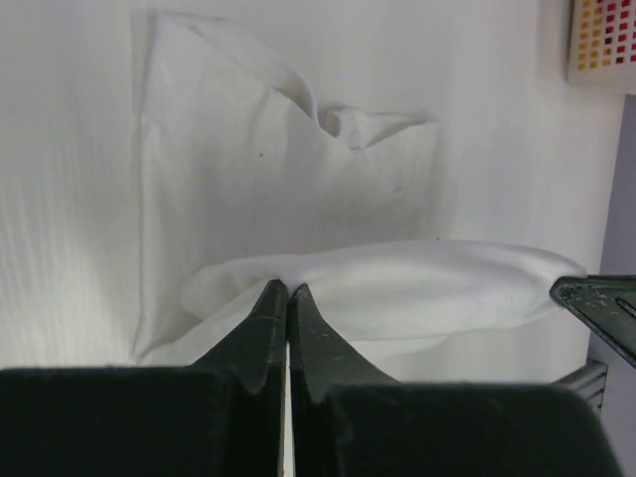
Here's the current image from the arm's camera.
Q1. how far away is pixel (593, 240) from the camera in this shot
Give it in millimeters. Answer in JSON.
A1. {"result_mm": 634}

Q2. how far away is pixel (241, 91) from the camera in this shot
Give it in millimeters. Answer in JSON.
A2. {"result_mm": 290}

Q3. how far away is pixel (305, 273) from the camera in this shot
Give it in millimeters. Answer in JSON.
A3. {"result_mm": 162}

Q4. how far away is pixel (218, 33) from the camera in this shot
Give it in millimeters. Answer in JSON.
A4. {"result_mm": 274}

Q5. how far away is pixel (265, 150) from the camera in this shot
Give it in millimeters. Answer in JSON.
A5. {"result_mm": 308}

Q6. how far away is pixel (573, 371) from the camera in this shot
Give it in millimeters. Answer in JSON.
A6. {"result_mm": 674}

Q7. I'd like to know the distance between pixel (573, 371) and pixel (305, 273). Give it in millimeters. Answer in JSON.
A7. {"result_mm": 671}

